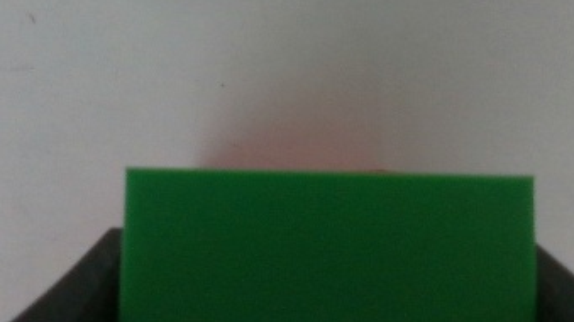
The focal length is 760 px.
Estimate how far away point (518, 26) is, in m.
0.20
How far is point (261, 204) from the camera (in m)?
0.11
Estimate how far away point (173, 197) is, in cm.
10.6
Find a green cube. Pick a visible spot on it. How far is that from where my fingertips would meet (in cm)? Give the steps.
Where the fingertips would meet: pixel (312, 287), depth: about 11.9 cm
Green cube: pixel (312, 280), depth: about 10.4 cm
Ahead = object depth - fingertip depth = 10.4 - 11.9 = -1.5 cm
Right of the fingertips: about -0.1 cm
Down from the fingertips: about -0.5 cm
Total distance = sqrt(ahead^2 + right^2 + down^2) = sqrt((-1.5)^2 + (-0.1)^2 + (-0.5)^2) = 1.6 cm
